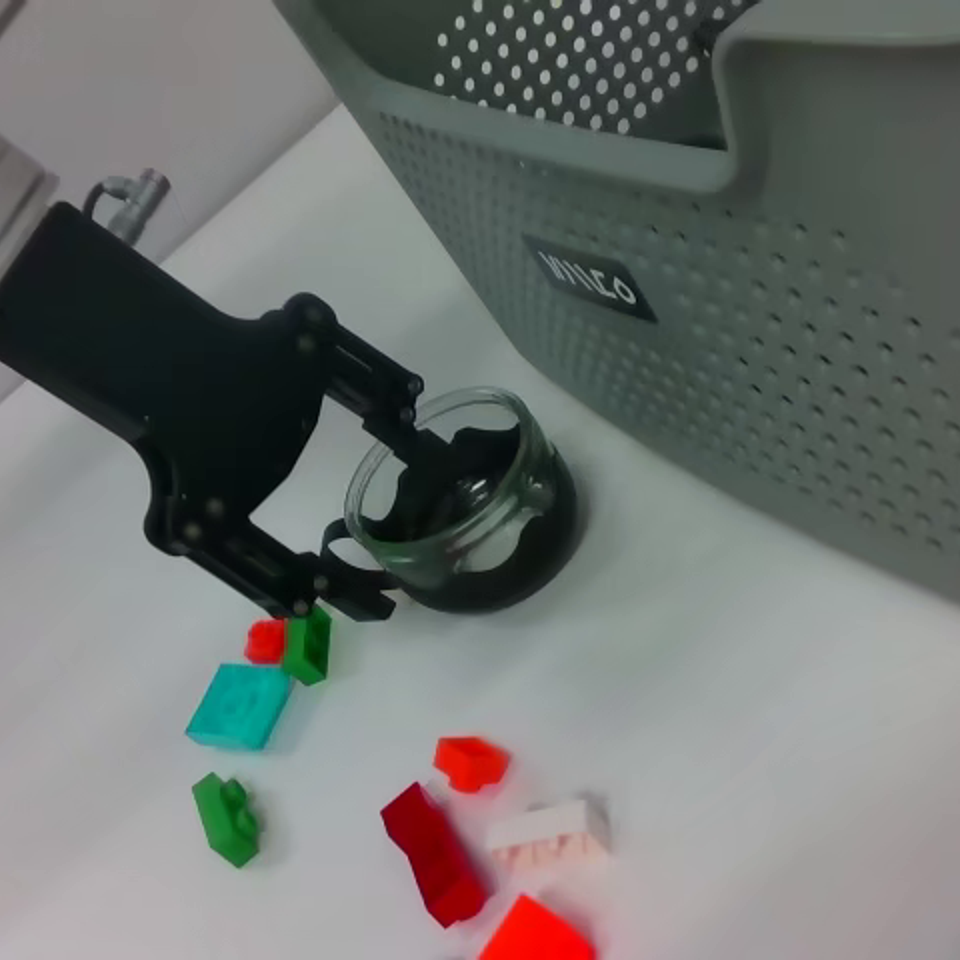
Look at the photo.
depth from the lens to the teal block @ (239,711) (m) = 0.442
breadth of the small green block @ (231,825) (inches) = 0.6
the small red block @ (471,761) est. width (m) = 0.022
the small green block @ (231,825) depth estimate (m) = 0.402
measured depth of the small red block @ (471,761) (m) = 0.363
